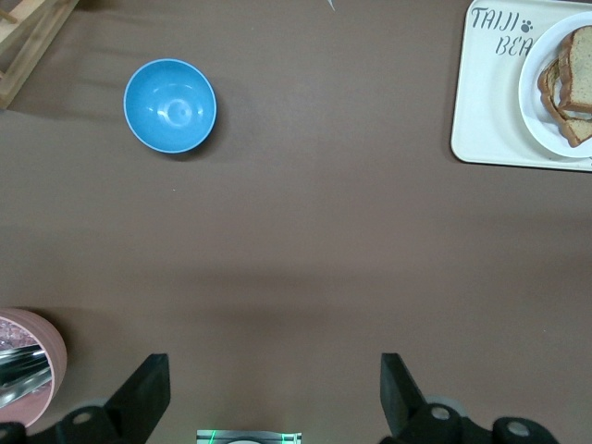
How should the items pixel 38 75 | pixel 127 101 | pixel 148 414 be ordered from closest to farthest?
pixel 148 414 → pixel 127 101 → pixel 38 75

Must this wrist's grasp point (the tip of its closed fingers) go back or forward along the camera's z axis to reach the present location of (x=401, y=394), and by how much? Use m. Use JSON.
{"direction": "back", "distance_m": 0.048}

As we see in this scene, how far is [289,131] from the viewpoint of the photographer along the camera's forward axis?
585 millimetres

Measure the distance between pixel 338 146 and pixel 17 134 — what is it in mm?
514

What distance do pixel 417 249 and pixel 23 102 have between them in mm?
685

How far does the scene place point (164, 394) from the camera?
0.477ft

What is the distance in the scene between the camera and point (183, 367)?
0.63 m

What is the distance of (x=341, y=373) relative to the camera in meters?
0.65

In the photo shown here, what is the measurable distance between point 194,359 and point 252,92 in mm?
466

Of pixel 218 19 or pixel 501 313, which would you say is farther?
pixel 501 313

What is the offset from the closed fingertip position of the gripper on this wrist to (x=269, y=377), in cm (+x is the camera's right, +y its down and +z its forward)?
(-4.3, 21.1, 47.9)

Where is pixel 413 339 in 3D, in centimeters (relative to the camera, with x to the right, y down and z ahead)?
(20.6, 20.4, 64.6)

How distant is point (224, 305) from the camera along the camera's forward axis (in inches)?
24.42

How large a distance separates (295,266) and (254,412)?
0.28 meters

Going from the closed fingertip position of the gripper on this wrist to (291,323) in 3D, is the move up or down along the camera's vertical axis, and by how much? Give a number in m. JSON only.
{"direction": "down", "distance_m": 0.109}

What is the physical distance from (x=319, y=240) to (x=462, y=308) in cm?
28.8

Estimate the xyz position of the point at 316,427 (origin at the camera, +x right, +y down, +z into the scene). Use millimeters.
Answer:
(33, 375, 662)

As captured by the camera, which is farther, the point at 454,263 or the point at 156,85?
the point at 454,263

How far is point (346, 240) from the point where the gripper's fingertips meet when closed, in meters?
0.46

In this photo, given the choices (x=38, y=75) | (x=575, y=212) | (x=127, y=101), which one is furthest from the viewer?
(x=575, y=212)

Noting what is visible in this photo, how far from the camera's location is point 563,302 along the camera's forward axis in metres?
0.65

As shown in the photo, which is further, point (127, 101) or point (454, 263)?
point (454, 263)

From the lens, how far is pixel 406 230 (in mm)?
619

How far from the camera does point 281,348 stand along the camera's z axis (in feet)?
2.09

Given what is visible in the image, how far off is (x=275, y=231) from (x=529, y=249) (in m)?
0.45

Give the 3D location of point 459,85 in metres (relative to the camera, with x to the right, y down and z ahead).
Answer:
(0.265, -0.233, 0.588)

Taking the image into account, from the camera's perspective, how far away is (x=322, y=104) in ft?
1.91
